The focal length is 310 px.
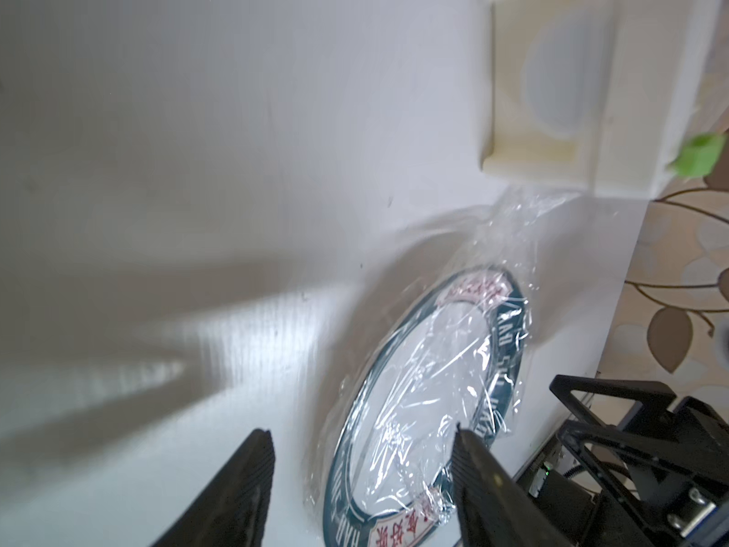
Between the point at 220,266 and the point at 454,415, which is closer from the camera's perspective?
the point at 220,266

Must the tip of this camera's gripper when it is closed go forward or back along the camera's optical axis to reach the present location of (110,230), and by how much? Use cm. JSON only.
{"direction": "back", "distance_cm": 2.0}

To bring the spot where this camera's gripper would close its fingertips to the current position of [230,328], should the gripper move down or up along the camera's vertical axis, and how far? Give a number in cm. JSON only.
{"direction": "up", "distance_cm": 3.3}

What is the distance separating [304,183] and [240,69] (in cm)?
3.4

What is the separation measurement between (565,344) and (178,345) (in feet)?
1.393

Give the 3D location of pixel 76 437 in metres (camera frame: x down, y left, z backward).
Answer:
(0.042, 0.078, -0.083)

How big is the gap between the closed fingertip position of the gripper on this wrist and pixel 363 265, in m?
0.063

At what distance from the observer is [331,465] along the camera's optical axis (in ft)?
0.506

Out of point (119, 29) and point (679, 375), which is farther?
point (679, 375)

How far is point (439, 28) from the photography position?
121 millimetres

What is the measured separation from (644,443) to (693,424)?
0.061m

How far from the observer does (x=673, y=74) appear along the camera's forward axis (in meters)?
0.098

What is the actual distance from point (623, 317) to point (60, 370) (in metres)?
0.768

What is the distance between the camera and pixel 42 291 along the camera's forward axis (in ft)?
0.233

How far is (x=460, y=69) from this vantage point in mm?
135

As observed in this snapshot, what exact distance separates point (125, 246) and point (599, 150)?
0.164 meters

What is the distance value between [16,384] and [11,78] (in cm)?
6.3

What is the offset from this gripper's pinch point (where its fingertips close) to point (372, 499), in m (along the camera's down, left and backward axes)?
(0.079, -0.005, -0.091)

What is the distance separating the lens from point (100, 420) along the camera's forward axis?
0.085m

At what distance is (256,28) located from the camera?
0.081m

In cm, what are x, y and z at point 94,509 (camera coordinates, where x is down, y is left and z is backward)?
(6.5, 8.0, -9.0)

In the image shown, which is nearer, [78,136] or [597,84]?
[78,136]

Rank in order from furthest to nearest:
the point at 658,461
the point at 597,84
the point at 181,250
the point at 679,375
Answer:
the point at 679,375 > the point at 658,461 > the point at 597,84 > the point at 181,250

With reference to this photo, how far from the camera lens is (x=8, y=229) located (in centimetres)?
6.5

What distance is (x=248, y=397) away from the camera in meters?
0.114

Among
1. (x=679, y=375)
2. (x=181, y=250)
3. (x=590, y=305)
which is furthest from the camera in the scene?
(x=679, y=375)

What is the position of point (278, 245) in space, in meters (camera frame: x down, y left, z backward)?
(-0.009, 0.029, -0.104)
